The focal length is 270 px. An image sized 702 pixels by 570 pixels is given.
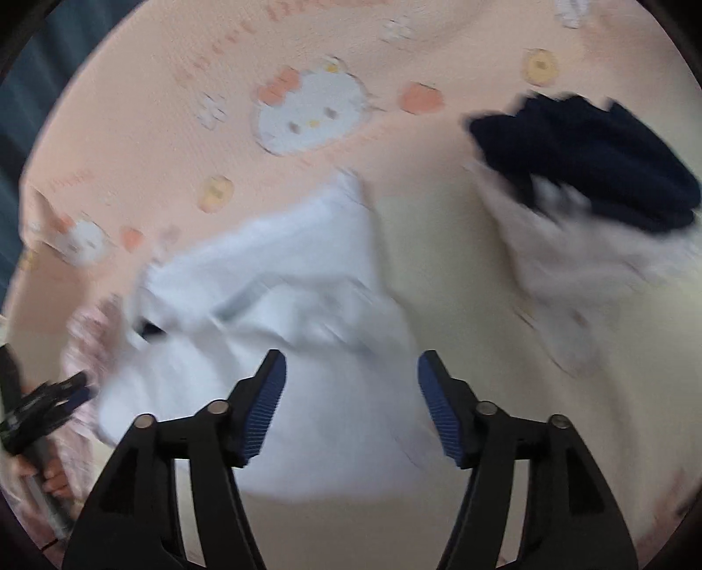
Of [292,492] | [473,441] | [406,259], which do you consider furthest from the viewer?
[406,259]

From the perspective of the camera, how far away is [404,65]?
0.888 ft

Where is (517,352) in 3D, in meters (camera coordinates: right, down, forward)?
(0.129, 0.044, 0.175)

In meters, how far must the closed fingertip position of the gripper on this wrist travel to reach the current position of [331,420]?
0.10

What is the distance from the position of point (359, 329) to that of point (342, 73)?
1.178ft

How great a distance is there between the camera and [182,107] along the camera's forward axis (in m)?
0.31

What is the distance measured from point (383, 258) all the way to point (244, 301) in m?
0.16

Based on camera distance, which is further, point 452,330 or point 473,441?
point 452,330

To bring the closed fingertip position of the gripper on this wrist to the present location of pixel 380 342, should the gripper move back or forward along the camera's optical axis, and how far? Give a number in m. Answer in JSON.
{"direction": "forward", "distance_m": 0.090}

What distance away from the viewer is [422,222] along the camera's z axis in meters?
0.26

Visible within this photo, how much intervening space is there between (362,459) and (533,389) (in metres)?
0.14

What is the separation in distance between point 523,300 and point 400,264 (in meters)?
0.12

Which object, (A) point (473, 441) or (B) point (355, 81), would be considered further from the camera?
(B) point (355, 81)

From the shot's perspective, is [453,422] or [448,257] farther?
[448,257]

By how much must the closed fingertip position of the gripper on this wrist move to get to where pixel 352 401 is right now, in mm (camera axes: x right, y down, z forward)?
(1, 48, 74)

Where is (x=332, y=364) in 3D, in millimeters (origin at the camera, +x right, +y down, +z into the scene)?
(-14, 59, 224)

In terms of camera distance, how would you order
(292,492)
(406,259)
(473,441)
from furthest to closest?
(406,259) > (292,492) > (473,441)

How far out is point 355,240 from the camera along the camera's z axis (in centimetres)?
28.1

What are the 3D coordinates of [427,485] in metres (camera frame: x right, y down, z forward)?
(0.056, 0.136, 0.152)

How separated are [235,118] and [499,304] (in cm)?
45.0

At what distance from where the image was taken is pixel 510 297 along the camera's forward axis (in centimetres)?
19.6

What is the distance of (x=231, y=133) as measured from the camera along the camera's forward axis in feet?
1.16

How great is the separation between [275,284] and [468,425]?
9.93 inches

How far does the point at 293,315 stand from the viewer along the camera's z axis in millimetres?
260

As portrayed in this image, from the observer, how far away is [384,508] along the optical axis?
0.15 m

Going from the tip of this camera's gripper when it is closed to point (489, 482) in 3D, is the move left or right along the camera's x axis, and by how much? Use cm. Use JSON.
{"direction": "right", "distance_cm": 3.4}

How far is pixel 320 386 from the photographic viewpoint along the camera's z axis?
0.22m
